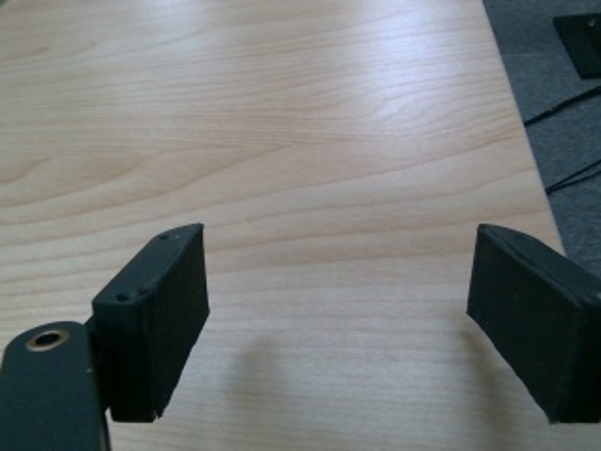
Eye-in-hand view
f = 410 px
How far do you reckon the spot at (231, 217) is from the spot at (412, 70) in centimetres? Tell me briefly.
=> Just about 10.3 centimeters.
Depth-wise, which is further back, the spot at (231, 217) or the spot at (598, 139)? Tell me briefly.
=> My answer is the spot at (598, 139).
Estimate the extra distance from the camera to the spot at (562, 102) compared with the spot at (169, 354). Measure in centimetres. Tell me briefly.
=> Depth difference is 104.5 centimeters.
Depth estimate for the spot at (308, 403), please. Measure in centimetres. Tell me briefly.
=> Looks like 10.6 centimeters.
